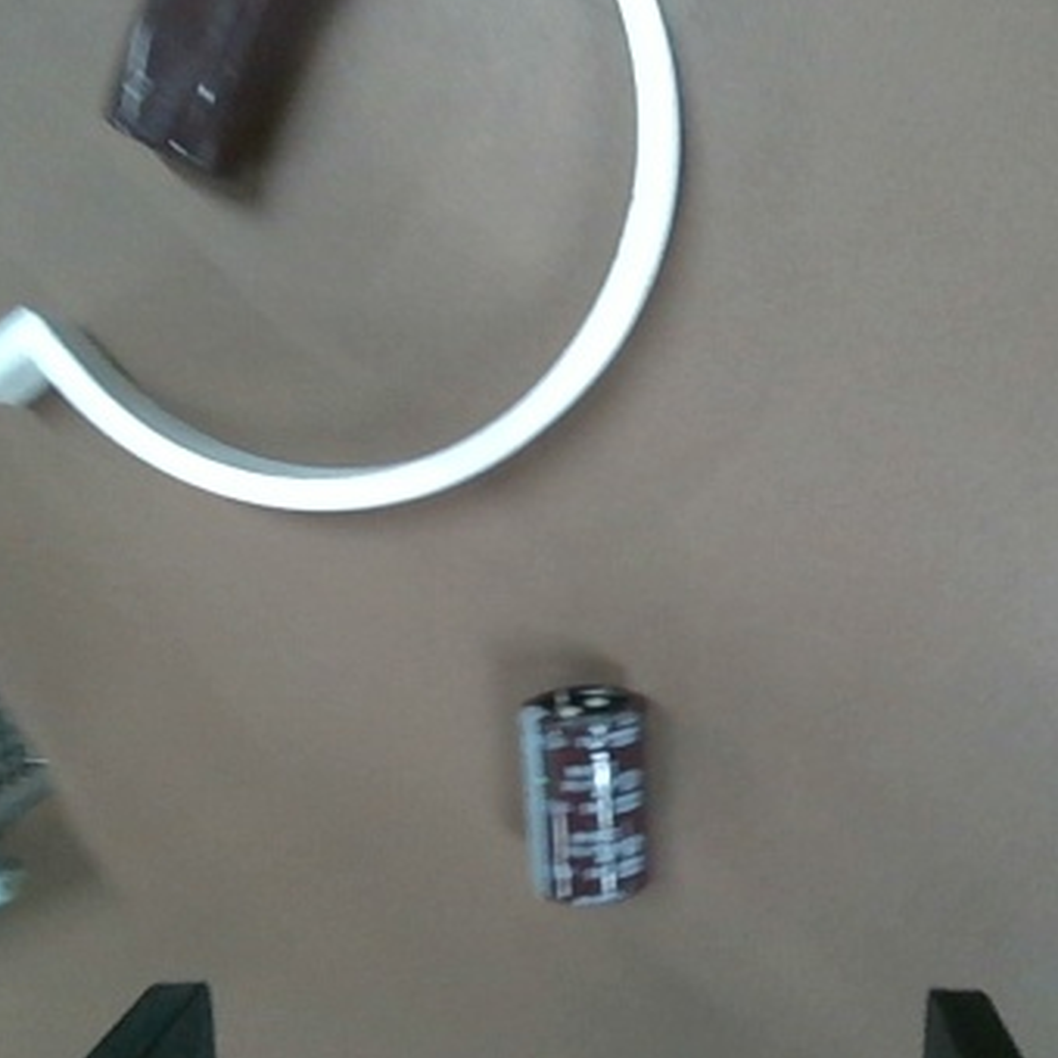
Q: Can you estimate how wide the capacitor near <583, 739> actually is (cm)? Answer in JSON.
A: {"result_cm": 2.8}
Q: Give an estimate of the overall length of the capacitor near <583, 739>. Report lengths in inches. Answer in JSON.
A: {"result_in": 2.1}
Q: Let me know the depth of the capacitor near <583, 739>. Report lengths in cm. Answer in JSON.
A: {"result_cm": 28.2}
